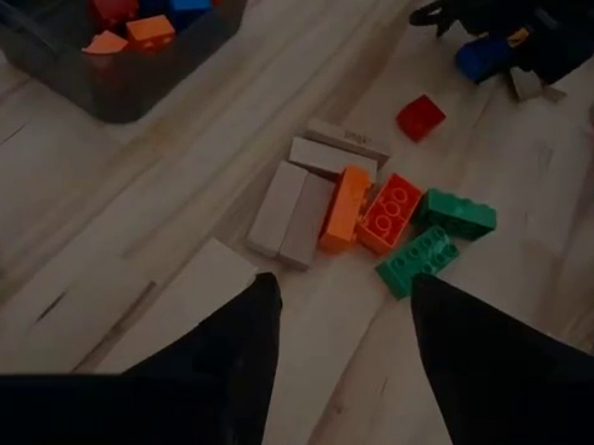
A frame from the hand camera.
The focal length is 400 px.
Say the depth of point [5, 84].
1: 14 centimeters
2: 3 centimeters
3: 7 centimeters
4: 31 centimeters
4
Which has the larger depth value, point [524, 190] or point [109, 98]?
1: point [524, 190]
2: point [109, 98]
1
Measure how much further back point [453, 129] is relative to point [43, 249].
1: 13 centimeters
2: 7 centimeters
1
i need the depth for point [186, 239]
1: 55 centimeters
2: 30 centimeters
3: 102 centimeters
2
